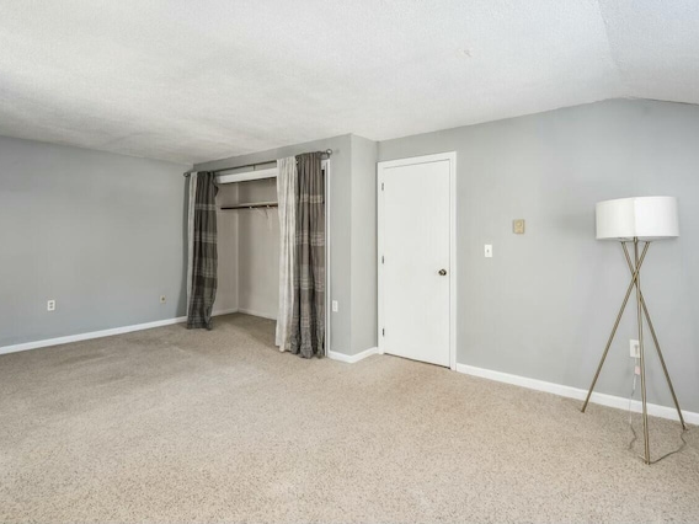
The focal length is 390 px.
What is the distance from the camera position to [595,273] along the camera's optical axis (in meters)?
2.88

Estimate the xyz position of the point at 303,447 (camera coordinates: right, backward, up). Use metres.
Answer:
(-0.27, -2.34, -1.11)

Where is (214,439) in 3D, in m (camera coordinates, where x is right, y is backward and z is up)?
(-0.83, -2.45, -1.10)

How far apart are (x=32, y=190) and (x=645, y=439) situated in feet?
19.6

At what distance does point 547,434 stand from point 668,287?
4.36 feet

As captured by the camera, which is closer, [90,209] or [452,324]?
[452,324]

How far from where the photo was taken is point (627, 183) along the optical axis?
2.72m

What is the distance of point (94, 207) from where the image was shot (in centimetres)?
491

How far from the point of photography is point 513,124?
3.23m

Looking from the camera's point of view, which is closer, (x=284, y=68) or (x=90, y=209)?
(x=284, y=68)

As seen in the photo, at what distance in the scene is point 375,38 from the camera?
200 cm

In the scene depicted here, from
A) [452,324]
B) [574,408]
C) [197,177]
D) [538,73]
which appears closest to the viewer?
[538,73]

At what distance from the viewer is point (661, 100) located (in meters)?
2.57

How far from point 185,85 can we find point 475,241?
103 inches

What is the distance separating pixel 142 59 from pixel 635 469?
3.63m

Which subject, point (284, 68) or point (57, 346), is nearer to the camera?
point (284, 68)

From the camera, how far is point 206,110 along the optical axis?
325 centimetres

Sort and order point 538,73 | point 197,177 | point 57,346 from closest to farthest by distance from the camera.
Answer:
1. point 538,73
2. point 57,346
3. point 197,177

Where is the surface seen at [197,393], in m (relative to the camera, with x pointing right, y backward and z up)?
(-1.22, -3.19, -1.06)

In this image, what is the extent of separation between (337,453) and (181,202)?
15.1 feet

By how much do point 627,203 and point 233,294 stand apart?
560 centimetres

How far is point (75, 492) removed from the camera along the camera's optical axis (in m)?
1.97

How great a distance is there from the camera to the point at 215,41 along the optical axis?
6.90ft
